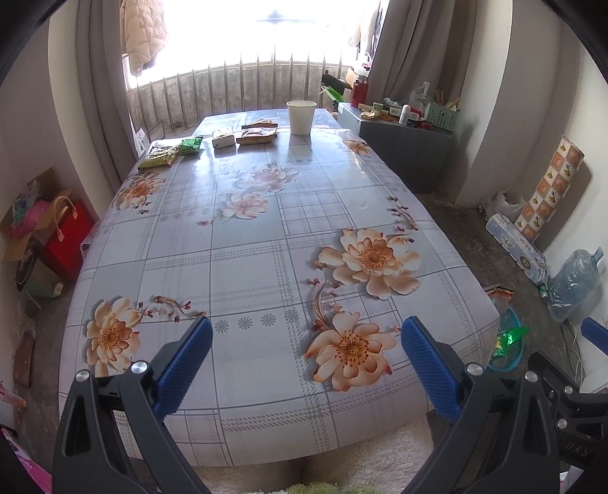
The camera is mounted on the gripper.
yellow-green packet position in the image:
(159, 157)
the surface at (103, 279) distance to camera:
0.244 metres.
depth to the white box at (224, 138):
0.480 metres.
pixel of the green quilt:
Not in frame.
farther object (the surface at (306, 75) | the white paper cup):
The surface at (306, 75).
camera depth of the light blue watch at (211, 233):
No light blue watch in view.
